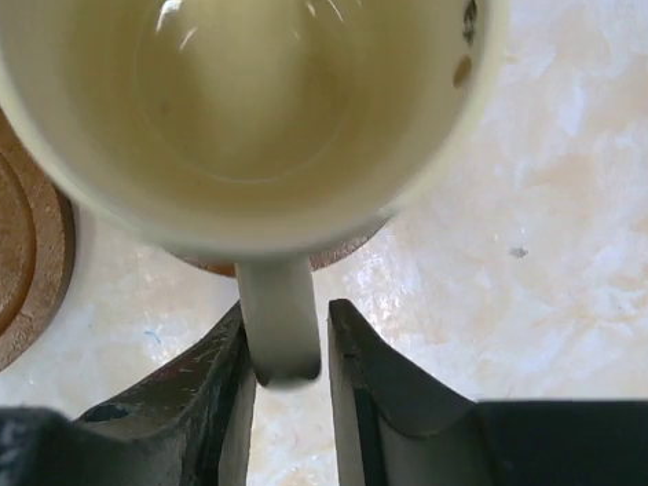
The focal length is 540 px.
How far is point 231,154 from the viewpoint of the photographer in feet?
0.442

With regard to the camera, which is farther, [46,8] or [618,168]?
[618,168]

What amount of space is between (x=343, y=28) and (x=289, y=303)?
6.8 cm

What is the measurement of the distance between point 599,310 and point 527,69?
0.321 feet

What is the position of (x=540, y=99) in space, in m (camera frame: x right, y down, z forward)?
(0.079, -0.052, 0.197)

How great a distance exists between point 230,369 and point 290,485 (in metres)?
0.133

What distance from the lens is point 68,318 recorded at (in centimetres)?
18.5

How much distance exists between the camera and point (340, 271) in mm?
197

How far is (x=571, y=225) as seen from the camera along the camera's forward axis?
0.207 m

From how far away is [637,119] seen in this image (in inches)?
8.03

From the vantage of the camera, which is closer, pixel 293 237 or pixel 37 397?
pixel 293 237

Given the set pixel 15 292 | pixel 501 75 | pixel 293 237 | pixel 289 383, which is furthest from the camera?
pixel 501 75

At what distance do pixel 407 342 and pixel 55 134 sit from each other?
0.151 metres

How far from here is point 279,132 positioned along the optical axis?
5.34 inches

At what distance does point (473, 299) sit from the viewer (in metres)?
0.206

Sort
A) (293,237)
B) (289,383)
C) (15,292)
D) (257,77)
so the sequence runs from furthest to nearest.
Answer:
(15,292)
(257,77)
(289,383)
(293,237)

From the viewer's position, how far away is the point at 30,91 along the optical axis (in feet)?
0.269

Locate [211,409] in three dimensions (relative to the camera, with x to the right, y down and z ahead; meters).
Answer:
(-0.017, 0.024, 0.079)

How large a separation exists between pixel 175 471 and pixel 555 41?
0.197 meters

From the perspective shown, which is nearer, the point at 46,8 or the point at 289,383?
the point at 46,8

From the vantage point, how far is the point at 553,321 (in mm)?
213

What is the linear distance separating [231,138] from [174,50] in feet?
0.081

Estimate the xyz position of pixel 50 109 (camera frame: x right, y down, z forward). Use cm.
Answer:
(-4.5, -2.2, 8.7)
